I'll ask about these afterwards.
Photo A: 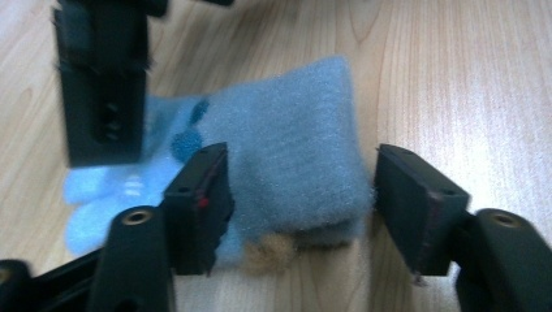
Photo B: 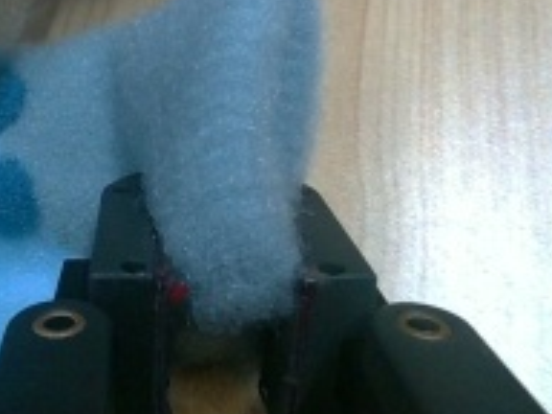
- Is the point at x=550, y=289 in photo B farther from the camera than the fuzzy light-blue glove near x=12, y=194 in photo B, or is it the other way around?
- the point at x=550, y=289 in photo B
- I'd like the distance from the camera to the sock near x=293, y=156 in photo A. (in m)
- 0.101 m
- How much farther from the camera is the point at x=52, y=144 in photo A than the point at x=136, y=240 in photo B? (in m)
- 0.087 m
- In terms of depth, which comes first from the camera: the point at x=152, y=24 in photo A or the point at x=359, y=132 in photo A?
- the point at x=359, y=132 in photo A
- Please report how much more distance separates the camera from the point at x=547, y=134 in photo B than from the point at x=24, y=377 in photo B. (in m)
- 0.077 m
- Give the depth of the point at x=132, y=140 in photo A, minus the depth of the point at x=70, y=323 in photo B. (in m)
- 0.033 m
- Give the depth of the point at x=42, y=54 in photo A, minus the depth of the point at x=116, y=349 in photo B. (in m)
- 0.141 m
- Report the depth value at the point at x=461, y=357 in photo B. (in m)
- 0.071 m
